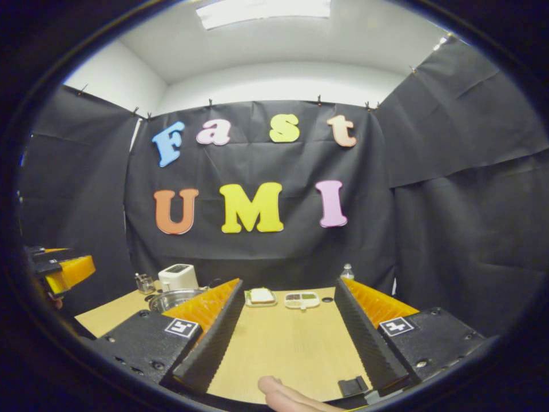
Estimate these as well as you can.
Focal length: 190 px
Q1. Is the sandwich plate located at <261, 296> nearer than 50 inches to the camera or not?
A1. Yes

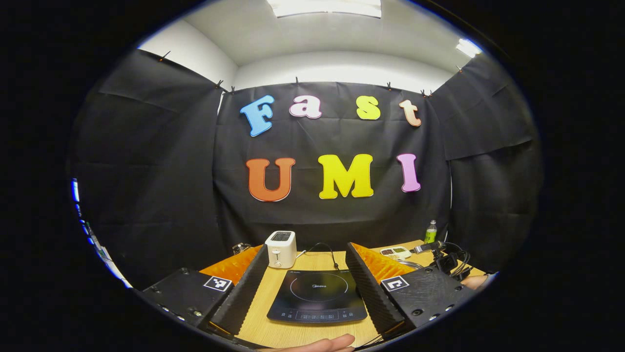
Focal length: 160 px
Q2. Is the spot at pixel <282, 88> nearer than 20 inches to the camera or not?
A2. No

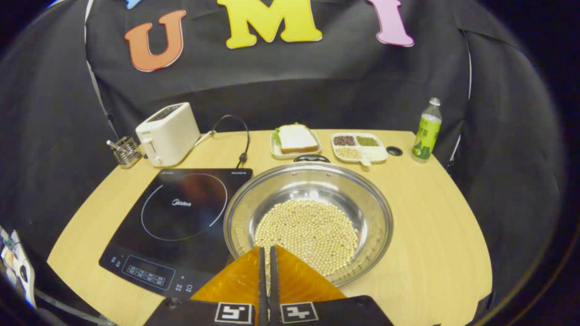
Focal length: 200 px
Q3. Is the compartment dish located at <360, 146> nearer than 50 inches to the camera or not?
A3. Yes

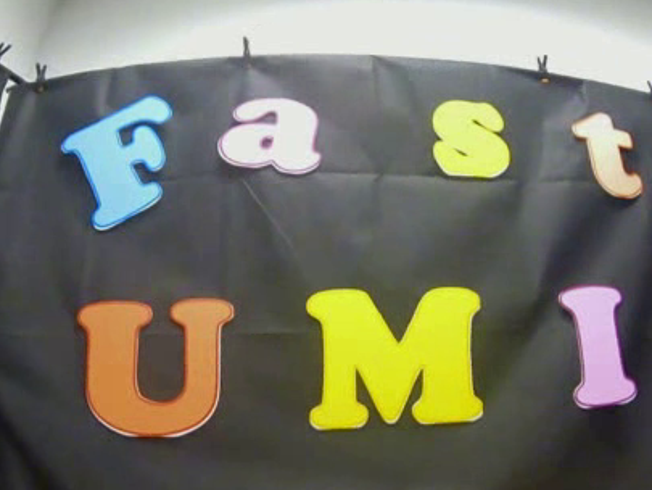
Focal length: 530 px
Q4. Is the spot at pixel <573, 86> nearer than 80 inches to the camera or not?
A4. Yes

